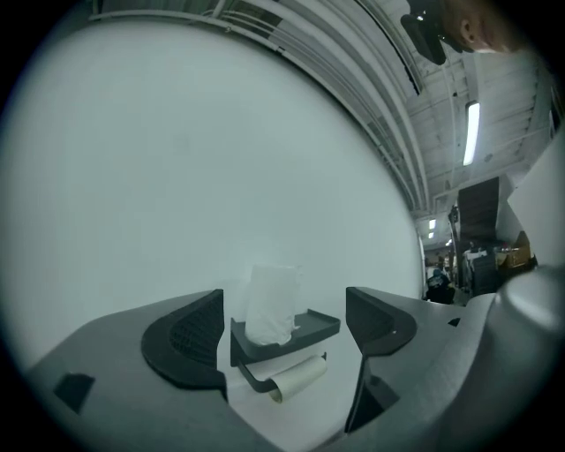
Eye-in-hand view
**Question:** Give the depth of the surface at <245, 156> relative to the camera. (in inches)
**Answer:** It's about 10.6 in away.

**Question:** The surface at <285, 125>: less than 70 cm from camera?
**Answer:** Yes.

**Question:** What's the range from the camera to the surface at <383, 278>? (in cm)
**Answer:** 59.7 cm.

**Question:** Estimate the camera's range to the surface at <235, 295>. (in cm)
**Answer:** About 19.5 cm.

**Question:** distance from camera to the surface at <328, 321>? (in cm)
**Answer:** I'd say 20.4 cm.

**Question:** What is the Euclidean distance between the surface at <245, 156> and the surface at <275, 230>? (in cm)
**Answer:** 17.7 cm or so.

